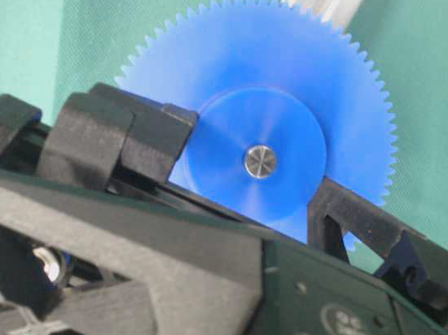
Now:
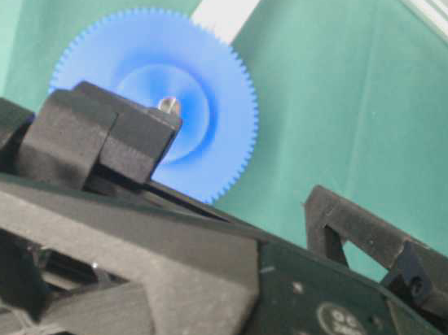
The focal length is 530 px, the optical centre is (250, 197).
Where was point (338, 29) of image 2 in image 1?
out of view
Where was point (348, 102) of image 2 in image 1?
out of view
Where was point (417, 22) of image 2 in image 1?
out of view
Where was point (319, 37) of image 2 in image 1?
out of view
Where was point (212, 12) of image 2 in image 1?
out of view
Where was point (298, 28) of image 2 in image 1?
out of view
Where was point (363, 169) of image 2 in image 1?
out of view
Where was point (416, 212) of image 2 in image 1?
out of view
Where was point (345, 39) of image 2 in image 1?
out of view
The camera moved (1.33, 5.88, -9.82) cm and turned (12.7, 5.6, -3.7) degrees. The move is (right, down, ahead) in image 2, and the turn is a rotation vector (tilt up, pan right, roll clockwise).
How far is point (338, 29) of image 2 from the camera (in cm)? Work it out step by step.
Same point in image 1: out of view, so can't triangulate
Depth by eye ≈ 36.5 cm
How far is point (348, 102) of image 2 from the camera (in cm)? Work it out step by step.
Same point in image 1: out of view, so can't triangulate
Depth by eye ≈ 36.4 cm
